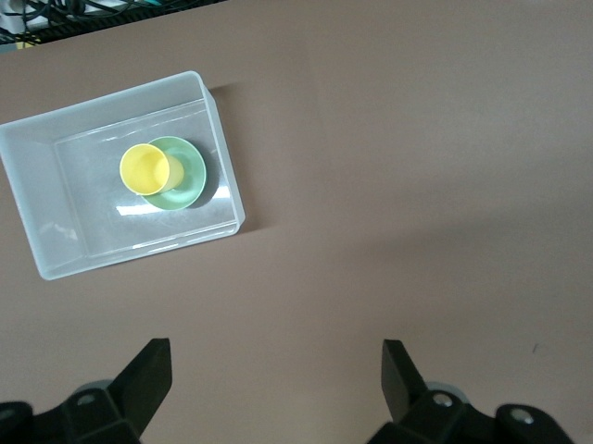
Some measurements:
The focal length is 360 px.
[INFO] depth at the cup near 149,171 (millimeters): 581
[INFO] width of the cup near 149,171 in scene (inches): 3.4
